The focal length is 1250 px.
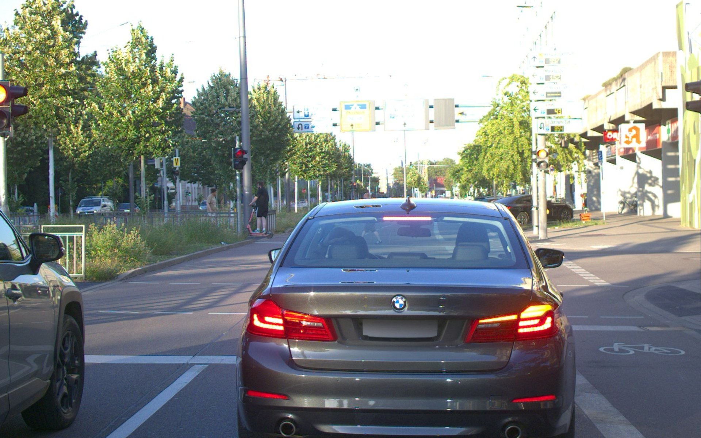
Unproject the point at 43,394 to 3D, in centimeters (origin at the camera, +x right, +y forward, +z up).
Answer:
(-175, 721, -103)

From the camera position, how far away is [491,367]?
6.02 meters

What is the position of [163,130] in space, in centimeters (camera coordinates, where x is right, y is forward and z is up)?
(-536, 3637, 242)

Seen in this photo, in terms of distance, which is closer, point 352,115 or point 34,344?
point 34,344

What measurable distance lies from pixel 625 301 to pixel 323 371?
12.4 m

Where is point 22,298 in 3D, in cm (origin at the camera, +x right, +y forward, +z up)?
(-175, 672, -44)

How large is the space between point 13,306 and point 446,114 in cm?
7060

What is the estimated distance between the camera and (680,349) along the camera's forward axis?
40.2 ft

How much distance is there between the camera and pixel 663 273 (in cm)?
2339

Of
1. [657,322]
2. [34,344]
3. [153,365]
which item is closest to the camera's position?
[34,344]

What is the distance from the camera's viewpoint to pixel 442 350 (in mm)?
6077

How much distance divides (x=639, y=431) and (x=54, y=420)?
3.71m

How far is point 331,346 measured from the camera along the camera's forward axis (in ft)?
20.2

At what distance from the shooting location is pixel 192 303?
1713 centimetres

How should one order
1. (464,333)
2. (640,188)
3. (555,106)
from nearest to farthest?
1. (464,333)
2. (555,106)
3. (640,188)

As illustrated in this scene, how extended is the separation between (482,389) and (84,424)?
329 centimetres

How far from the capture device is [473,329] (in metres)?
6.07

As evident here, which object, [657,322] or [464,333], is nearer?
[464,333]

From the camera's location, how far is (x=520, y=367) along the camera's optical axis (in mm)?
6040

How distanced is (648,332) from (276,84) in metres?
51.6

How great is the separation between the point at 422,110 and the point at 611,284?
2216 inches

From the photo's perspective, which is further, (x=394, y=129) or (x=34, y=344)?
(x=394, y=129)

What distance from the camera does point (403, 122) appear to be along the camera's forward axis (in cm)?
7650
